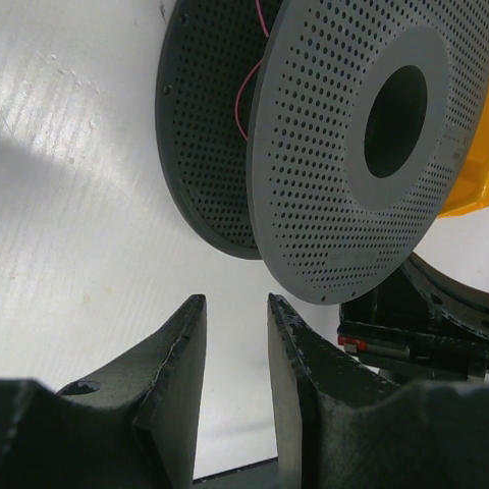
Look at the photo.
I need to line up with the dark grey perforated spool at column 347, row 188. How far sideways? (Unit: inches) Round it.
right 2

Is the dark grey perforated spool at column 347, row 188 beyond where the jaws end up after a 5 inches advance along their pointing direction?
nope

